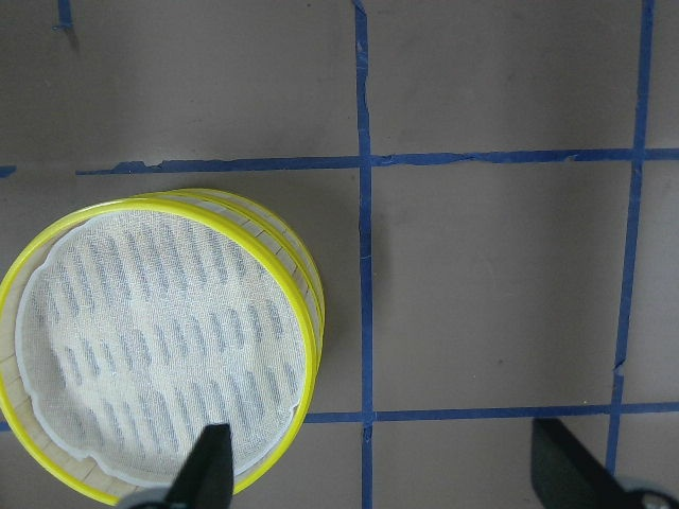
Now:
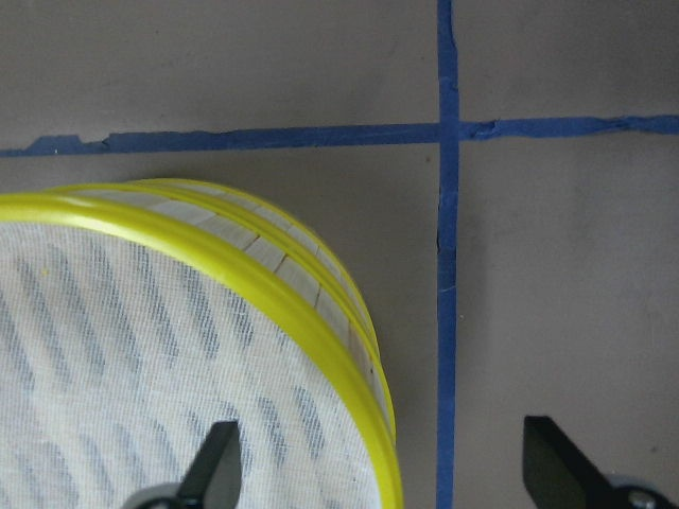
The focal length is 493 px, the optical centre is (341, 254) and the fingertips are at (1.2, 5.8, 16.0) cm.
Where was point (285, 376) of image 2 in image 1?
[262, 293]
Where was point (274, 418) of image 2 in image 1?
[256, 316]
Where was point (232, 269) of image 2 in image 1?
[235, 234]
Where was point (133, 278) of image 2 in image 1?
[184, 240]
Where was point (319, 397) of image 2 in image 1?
[279, 304]
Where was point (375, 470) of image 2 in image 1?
[305, 343]
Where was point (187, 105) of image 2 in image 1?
[208, 144]
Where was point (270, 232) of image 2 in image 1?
[255, 219]
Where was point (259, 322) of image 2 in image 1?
[248, 264]
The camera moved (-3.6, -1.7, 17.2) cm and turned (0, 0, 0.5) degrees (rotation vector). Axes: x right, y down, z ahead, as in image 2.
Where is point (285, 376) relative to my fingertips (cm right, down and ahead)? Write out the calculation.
Match in image 1: (262, 293)
Lens distortion: small
Without the rotation = (262, 293) rotated by (0, 0, -0.5) degrees = (262, 294)
Shift in y = 294 - 376 = -82 px
Pixels from centre = 294 - 254 = 40 px
Depth = (focal length × move down - pixels from centre × move ahead) / shift = (493 × (-1.7) - 40 × 17.2) / (-82) = (-838.1 - 688) / (-82) = -1526.1 / (-82) = 18.6 cm
Right of the camera = (x - centre x) × depth / focal length = (285 - 341) × 18.6 / 493 = -2.1 cm
Down from the camera = (y - centre y) × depth / focal length = (376 - 254) × 18.6 / 493 = 4.6 cm
From the fingertips = (right, down, depth) - fingertips = (-2.1, 4.6, 18.6) - (1.2, 5.8, 16.0) = (-3.3, -1.2, 2.6) cm
Would the fingertips close on that exact spot? no
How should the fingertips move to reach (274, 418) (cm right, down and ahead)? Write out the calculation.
Match in image 1: (256, 316)
Lens distortion: small
Without the rotation = (256, 316) rotated by (0, 0, -0.5) degrees = (257, 317)
Shift in y = 317 - 418 = -101 px
Pixels from centre = 317 - 254 = 63 px
Depth = (focal length × move down - pixels from centre × move ahead) / shift = (493 × (-1.7) - 63 × 17.2) / (-101) = (-838.1 - 1083.6) / (-101) = -1921.7 / (-101) = 19.0 cm
Right of the camera = (x - centre x) × depth / focal length = (274 - 341) × 19.0 / 493 = -2.6 cm
Down from the camera = (y - centre y) × depth / focal length = (418 - 254) × 19.0 / 493 = 6.3 cm
From the fingertips = (right, down, depth) - fingertips = (-2.6, 6.3, 19.0) - (1.2, 5.8, 16.0) = (-3.8, 0.5, 3.0) cm
Would the fingertips close on that exact spot? no
